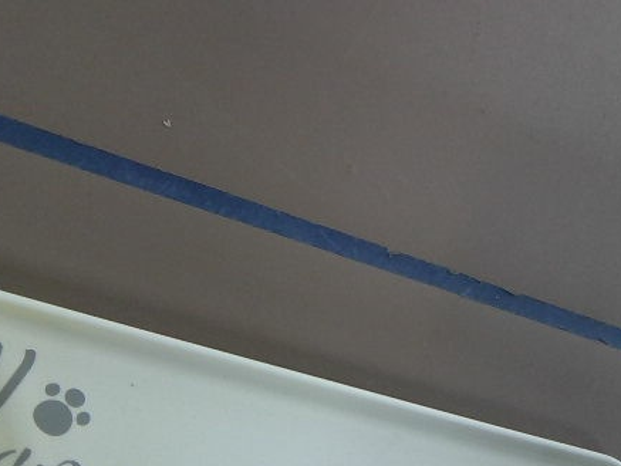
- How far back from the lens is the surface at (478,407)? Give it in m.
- 0.302 meters
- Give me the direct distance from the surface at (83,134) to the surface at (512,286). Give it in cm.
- 19.9 centimeters
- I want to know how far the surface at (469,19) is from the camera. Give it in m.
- 0.305 meters
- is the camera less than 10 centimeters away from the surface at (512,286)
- No
